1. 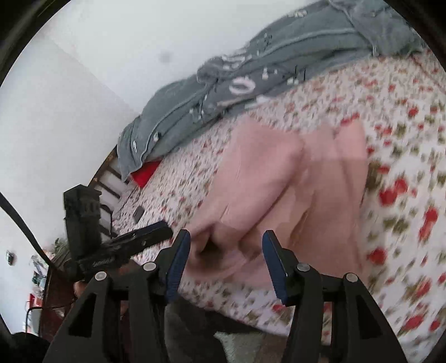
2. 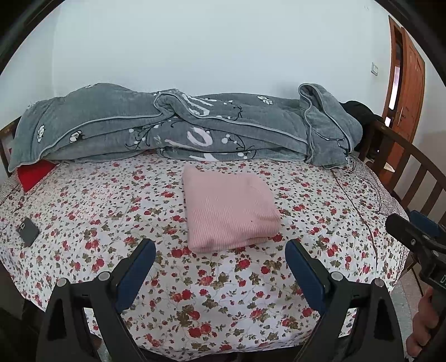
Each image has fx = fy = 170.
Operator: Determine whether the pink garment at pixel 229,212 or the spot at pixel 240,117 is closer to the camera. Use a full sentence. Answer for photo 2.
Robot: Of the two, the pink garment at pixel 229,212 and the spot at pixel 240,117, the one nearest the camera is the pink garment at pixel 229,212.
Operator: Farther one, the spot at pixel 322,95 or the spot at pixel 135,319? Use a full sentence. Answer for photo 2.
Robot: Of the spot at pixel 322,95 and the spot at pixel 135,319, the one with the larger depth is the spot at pixel 322,95.
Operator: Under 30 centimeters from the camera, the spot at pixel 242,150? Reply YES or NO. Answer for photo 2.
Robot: NO
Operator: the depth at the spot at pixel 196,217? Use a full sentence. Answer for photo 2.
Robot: Along the camera's viewing axis, the spot at pixel 196,217 is 34.7 centimeters out.
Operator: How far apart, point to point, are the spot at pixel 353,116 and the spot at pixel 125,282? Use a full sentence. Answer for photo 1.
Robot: Between the spot at pixel 353,116 and the spot at pixel 125,282, the distance is 34.8 centimeters.
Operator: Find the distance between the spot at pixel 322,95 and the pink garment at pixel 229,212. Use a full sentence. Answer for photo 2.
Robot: The straight-line distance between the spot at pixel 322,95 and the pink garment at pixel 229,212 is 69.6 centimeters.
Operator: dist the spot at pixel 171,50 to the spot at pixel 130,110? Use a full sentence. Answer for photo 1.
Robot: Measured in 3D, the distance from the spot at pixel 171,50 to the spot at pixel 130,110 is 73.4 centimeters.
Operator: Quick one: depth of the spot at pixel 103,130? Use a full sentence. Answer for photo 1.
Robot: The spot at pixel 103,130 is at a depth of 103.0 centimeters.
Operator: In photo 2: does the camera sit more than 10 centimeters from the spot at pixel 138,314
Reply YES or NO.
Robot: YES
